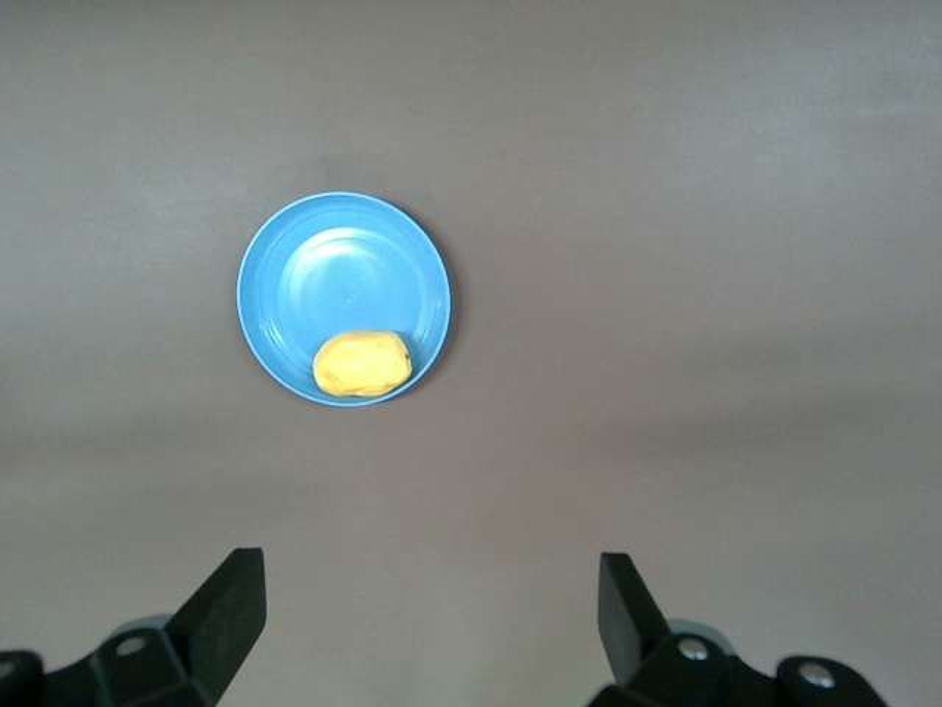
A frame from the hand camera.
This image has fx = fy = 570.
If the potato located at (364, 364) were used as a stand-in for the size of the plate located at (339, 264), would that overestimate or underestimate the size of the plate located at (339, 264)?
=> underestimate
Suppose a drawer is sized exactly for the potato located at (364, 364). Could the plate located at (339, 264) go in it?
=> no
